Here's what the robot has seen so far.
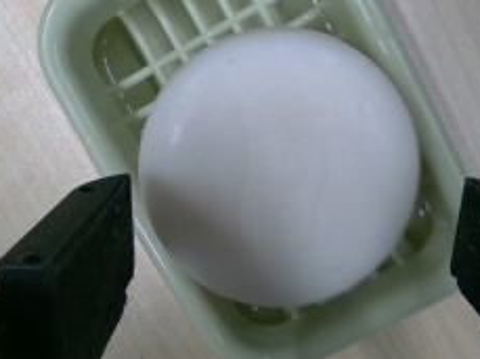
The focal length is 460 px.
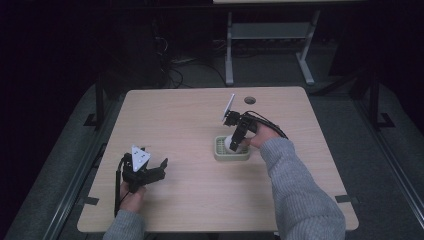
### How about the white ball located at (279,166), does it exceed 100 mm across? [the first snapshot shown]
No

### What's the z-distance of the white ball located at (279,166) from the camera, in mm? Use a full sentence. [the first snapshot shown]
As far as I can tell, the white ball located at (279,166) is 100 mm from the camera.

